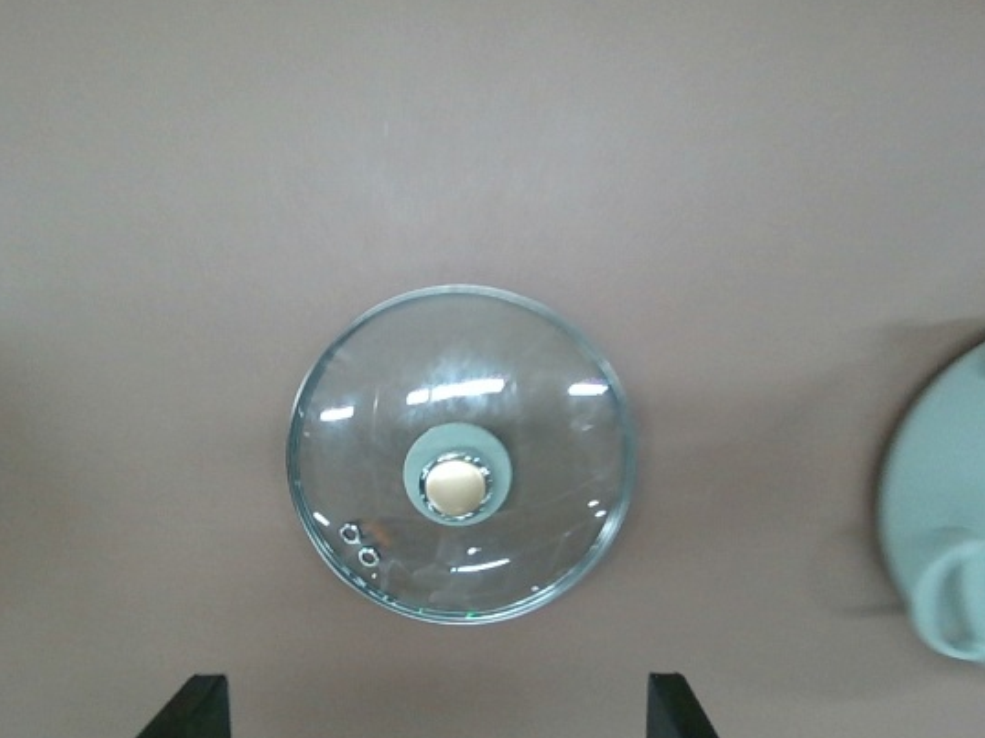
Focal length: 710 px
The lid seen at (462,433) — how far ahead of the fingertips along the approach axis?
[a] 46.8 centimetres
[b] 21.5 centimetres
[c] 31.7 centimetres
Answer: c
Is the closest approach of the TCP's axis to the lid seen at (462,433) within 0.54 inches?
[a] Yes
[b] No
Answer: b
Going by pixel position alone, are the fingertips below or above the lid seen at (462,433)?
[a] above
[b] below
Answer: b
